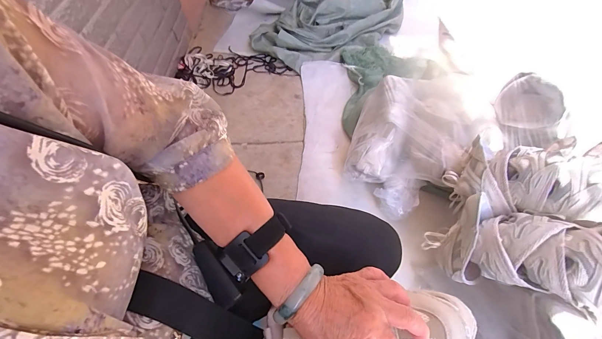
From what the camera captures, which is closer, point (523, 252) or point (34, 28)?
point (34, 28)

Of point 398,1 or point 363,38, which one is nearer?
point 363,38

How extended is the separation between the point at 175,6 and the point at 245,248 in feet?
4.346

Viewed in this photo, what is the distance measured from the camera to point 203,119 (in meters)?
0.270

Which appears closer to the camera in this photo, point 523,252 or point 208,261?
point 208,261

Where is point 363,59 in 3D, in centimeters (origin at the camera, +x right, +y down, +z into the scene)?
(26.2, -46.1, 120.3)

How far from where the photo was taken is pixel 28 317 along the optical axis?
5.12 inches

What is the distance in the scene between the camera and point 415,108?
33.67 inches

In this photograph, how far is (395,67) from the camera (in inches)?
45.48

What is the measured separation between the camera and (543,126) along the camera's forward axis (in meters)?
0.752

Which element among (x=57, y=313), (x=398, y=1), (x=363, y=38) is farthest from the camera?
(x=398, y=1)

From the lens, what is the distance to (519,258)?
545mm

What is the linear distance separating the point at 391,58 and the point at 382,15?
36.4 cm

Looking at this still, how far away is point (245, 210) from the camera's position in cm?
26.6

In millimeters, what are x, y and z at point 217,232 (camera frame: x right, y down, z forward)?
(-78, 59, 270)

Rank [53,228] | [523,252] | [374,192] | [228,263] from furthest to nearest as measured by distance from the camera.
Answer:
1. [374,192]
2. [523,252]
3. [228,263]
4. [53,228]

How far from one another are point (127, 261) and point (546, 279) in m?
0.682

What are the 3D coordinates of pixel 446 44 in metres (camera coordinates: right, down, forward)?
(0.717, -0.612, 1.412)

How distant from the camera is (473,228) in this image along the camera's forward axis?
1.933 feet

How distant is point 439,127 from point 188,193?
73.9 centimetres

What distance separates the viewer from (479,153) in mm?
695

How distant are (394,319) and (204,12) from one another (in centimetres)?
173.0

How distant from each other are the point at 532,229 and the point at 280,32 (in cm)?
118.4
